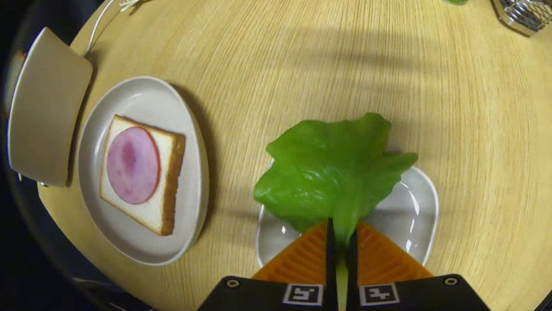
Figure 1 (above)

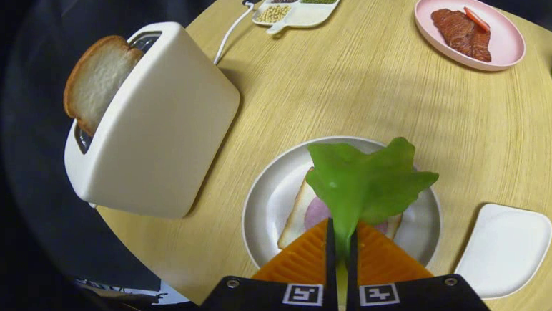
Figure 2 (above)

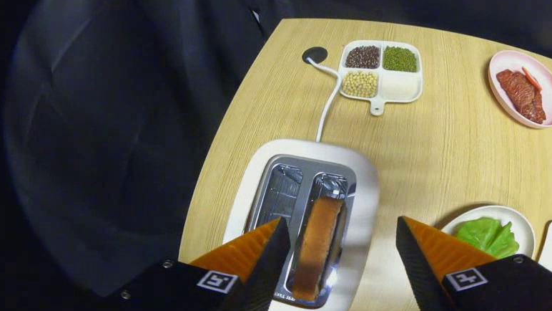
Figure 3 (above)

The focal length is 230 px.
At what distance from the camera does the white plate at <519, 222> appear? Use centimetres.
19.0 cm

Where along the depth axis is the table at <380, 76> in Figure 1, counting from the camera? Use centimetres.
19.7 cm

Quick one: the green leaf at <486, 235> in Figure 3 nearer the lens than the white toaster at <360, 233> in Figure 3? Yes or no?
no

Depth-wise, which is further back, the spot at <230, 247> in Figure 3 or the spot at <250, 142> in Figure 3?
the spot at <250, 142> in Figure 3

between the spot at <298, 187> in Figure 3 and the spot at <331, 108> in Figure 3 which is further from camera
the spot at <331, 108> in Figure 3

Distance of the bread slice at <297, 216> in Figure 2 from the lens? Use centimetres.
23.0 cm

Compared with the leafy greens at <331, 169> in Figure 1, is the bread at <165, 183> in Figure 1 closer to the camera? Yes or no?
no

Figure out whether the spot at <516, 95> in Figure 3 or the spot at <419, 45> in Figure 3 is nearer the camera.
the spot at <516, 95> in Figure 3

